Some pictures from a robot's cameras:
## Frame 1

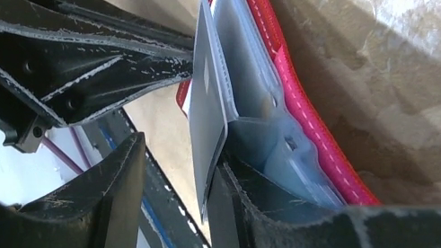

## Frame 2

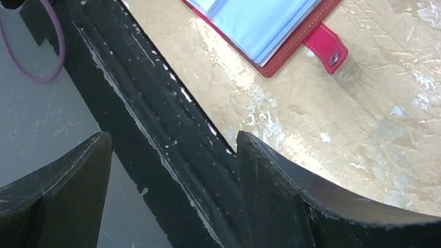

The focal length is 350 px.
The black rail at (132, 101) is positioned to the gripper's left.
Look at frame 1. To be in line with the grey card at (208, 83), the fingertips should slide 14 millimeters to the right.
